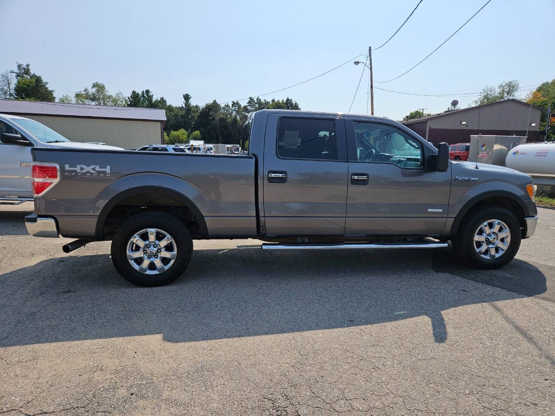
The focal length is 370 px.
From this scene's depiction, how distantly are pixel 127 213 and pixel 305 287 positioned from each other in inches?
93.2

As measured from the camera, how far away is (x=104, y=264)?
518cm

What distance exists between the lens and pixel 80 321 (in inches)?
135

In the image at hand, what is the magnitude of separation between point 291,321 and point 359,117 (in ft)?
9.03

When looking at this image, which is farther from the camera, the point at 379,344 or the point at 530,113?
the point at 530,113

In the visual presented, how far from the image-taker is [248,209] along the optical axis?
4402mm

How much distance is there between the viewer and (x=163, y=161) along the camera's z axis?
13.6 ft

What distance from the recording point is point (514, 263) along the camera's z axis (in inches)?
213

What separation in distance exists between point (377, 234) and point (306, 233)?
0.95m

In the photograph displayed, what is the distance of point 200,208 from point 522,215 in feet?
14.4

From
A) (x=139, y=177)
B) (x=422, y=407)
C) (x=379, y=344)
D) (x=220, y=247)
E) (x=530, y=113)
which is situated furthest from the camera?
(x=530, y=113)

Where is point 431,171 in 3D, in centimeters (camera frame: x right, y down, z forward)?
(197, -47, 468)

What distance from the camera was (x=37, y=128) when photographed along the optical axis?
812cm

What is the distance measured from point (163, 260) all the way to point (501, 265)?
14.6ft

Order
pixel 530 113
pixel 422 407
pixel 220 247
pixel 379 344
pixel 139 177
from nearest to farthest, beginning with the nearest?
pixel 422 407 → pixel 379 344 → pixel 139 177 → pixel 220 247 → pixel 530 113

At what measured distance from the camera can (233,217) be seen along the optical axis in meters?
4.40

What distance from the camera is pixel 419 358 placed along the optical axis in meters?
2.89

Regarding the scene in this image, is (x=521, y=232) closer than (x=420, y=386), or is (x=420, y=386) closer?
(x=420, y=386)

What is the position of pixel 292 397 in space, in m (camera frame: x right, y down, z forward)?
(0.10, 1.25, 2.42)

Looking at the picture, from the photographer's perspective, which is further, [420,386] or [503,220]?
[503,220]

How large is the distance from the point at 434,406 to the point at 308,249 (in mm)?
2382

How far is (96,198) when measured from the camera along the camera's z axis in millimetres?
4082

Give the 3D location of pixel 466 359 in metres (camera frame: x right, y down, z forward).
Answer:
(1.49, 1.20, 2.88)
